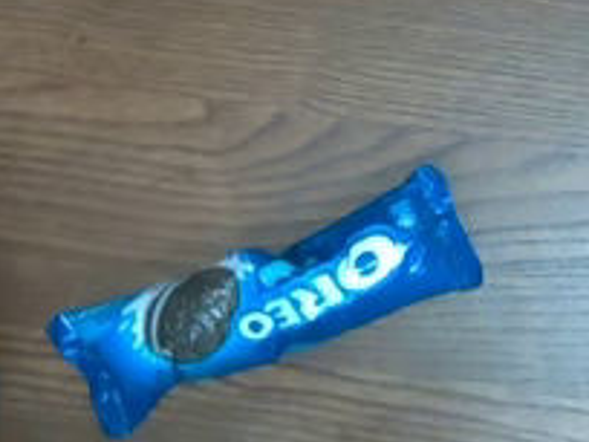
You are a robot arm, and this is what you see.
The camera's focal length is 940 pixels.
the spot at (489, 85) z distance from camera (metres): 0.462
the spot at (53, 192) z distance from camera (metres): 0.488
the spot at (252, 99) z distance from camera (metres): 0.479
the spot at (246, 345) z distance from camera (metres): 0.437
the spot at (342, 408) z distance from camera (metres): 0.454
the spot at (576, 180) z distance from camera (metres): 0.450
